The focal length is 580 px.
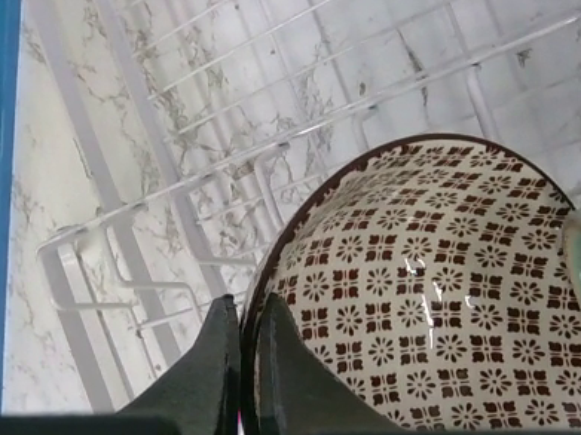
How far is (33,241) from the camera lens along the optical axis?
1.507 ft

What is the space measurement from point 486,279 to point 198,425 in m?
0.141

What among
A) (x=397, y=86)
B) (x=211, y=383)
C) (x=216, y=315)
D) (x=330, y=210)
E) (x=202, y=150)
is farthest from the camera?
(x=202, y=150)

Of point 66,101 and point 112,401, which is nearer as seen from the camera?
point 66,101

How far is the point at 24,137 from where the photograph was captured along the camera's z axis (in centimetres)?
44.4

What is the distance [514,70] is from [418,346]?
0.575 feet

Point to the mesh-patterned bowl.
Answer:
(439, 287)

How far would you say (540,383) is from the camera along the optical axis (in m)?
0.181

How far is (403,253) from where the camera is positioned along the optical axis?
19.0cm

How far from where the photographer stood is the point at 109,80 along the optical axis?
0.404 m

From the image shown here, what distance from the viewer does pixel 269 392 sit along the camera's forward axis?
3.36 inches

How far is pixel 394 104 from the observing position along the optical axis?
1.082ft

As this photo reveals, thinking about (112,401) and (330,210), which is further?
(112,401)

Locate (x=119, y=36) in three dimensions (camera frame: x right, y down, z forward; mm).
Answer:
(-117, -123, 394)

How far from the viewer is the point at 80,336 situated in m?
0.455

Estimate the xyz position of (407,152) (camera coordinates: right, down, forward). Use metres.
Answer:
(0.029, -0.016, 0.146)

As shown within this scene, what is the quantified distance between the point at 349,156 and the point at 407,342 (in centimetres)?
16.9

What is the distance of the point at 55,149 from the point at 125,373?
0.180m
